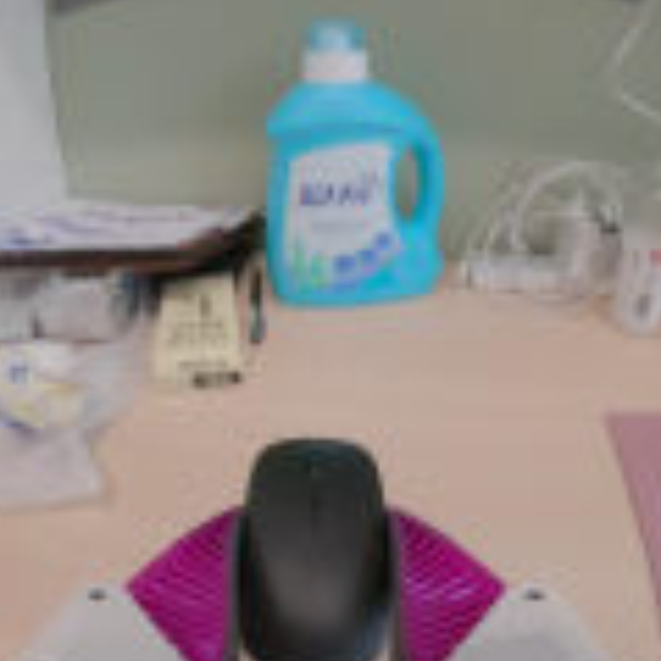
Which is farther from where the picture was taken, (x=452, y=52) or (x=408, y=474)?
(x=452, y=52)

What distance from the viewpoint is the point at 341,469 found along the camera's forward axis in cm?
15.1

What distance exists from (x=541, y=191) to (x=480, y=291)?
141 millimetres

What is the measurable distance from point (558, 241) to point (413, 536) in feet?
1.570

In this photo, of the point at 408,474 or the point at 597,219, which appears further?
the point at 597,219

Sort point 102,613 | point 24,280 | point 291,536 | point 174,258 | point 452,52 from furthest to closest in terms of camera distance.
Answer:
point 24,280 > point 452,52 > point 174,258 > point 291,536 > point 102,613

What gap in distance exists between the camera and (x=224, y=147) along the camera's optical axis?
55.3 centimetres

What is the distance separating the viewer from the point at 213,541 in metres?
0.123

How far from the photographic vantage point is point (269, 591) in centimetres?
11.6

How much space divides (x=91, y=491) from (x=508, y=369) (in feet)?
1.127

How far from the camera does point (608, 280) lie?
0.478 metres

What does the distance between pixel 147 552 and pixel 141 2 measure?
0.585 m

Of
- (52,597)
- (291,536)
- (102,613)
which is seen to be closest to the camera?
(102,613)

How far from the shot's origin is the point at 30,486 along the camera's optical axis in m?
0.280

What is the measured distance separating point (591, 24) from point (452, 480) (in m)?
0.494

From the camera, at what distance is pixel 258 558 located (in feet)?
0.401

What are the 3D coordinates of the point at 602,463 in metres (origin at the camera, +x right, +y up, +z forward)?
(0.201, -0.097, 0.308)

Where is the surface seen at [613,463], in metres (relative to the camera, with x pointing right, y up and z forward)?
(0.211, -0.097, 0.307)

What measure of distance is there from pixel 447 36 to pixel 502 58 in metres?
0.065

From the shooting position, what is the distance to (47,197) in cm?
56.6

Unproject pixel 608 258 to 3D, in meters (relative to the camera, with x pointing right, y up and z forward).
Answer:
(0.307, 0.080, 0.470)

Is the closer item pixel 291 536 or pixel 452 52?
pixel 291 536

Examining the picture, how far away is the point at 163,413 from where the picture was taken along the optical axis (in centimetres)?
36.4
